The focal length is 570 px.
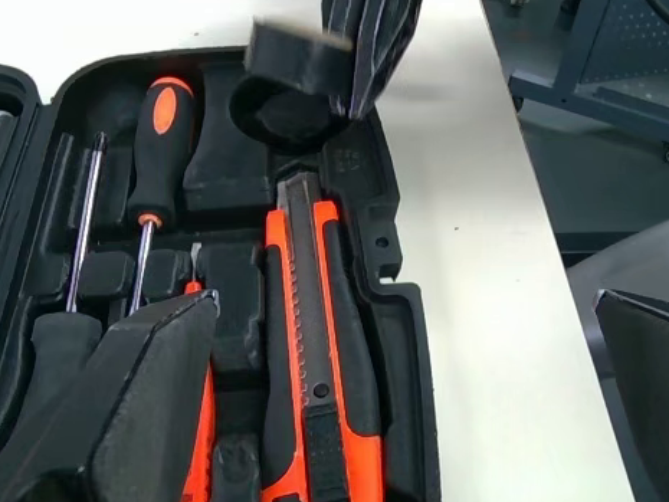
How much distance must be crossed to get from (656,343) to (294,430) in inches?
4.62

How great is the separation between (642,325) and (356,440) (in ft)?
0.328

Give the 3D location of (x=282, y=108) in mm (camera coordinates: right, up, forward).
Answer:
(-23, 64, 262)

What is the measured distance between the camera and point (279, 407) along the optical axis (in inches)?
7.06

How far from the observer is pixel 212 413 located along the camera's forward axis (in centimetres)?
18.0

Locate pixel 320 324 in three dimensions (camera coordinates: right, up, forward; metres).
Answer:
(-0.005, -0.025, 0.192)

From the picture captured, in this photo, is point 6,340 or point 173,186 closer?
point 6,340

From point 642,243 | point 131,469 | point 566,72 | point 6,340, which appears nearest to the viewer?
point 131,469

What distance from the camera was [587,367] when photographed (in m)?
0.199

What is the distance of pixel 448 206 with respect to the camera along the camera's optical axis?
246 millimetres

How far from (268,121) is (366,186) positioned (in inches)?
2.46

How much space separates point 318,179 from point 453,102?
95mm

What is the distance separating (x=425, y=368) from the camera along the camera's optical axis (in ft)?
0.576

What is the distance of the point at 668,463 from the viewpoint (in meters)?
0.078

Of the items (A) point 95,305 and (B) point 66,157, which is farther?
(B) point 66,157

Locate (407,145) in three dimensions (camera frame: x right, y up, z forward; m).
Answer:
(0.034, 0.049, 0.268)

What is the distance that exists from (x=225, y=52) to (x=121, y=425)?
9.24 inches

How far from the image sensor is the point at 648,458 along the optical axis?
0.083 m

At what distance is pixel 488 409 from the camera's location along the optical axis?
7.54 inches

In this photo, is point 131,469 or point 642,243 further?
point 642,243

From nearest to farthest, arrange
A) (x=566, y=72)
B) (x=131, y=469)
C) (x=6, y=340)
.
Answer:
(x=131, y=469)
(x=6, y=340)
(x=566, y=72)

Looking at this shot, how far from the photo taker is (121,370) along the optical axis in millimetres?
71

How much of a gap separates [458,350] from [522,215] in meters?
0.073
